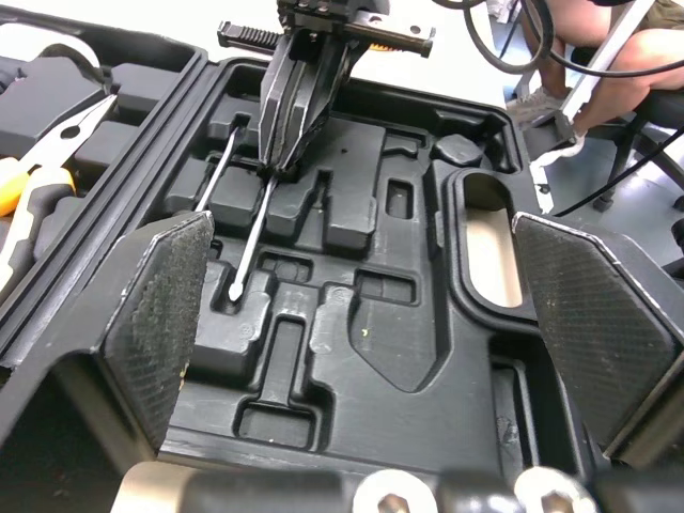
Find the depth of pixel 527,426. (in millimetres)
156
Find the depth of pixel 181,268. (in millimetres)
80
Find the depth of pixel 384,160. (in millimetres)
247
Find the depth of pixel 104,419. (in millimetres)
60
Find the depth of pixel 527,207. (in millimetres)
210
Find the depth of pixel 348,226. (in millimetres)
192
